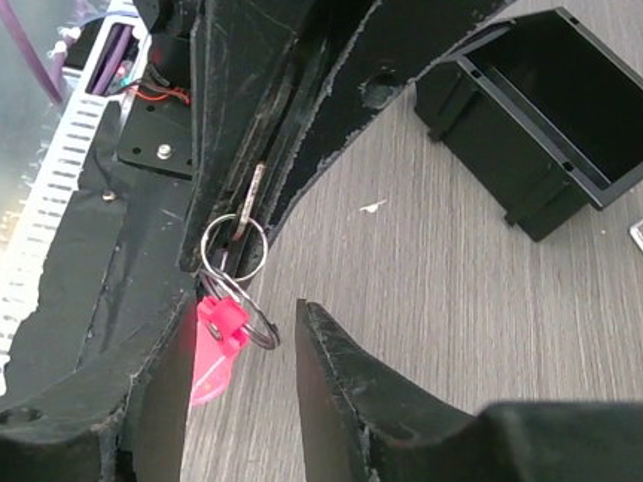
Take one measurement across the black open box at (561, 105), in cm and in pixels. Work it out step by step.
Real span ≈ 13.3 cm
Endpoints: (479, 179), (617, 56)
Apparent span = √((617 − 479)² + (179 − 56)²) = 185 px
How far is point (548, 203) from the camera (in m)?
0.403
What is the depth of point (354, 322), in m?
0.393
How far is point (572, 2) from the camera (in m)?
0.569
